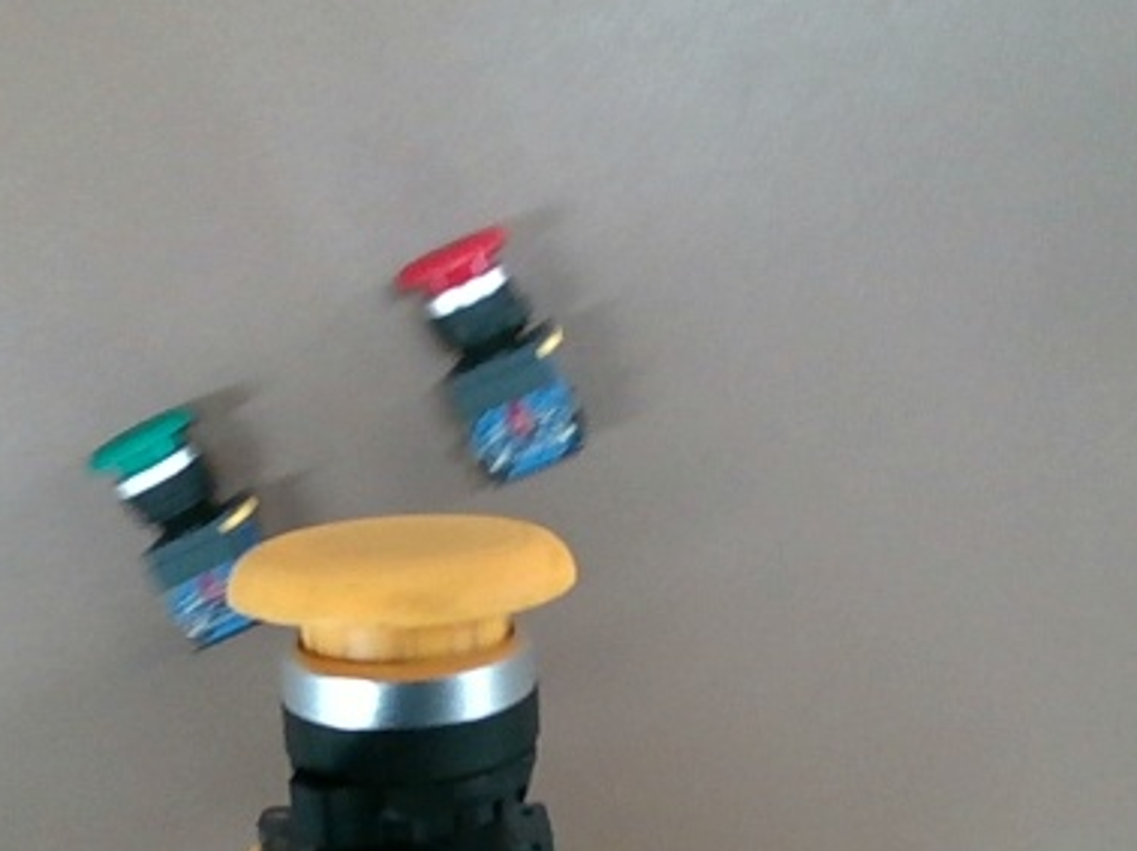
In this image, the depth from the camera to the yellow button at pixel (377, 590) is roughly 124 mm.
